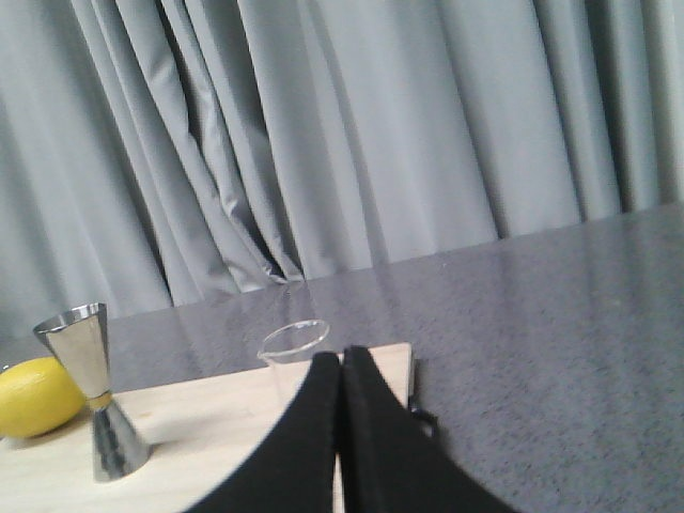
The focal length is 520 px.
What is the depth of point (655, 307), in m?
0.436
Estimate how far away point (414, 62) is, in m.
0.687
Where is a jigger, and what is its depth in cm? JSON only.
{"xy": [75, 333], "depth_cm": 34.2}
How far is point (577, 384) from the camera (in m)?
0.361
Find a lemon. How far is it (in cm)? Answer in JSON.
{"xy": [41, 395], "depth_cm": 43.8}
